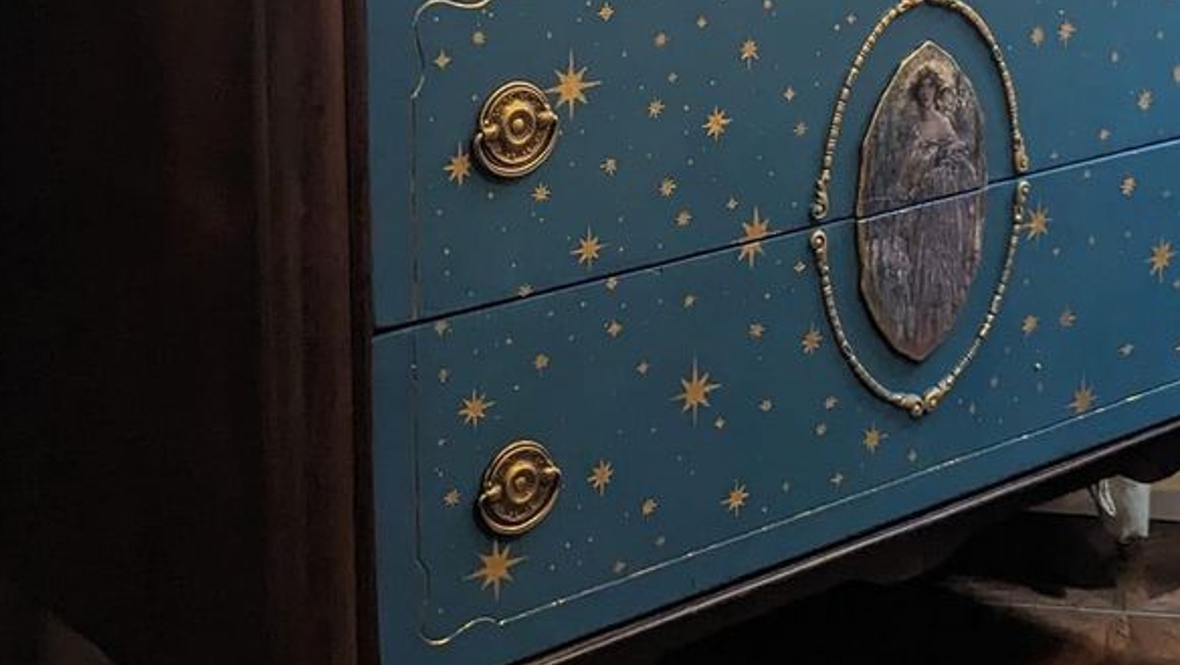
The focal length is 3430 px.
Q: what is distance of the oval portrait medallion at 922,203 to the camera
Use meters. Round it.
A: About 2.30 m.
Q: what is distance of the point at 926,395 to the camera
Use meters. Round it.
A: About 2.33 m.
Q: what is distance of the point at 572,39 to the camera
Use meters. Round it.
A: About 2.07 m.
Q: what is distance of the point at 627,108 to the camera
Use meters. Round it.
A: About 2.10 m.
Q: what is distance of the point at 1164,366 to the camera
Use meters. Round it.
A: About 2.51 m.
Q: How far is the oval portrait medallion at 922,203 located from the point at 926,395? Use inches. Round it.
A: About 5 in.
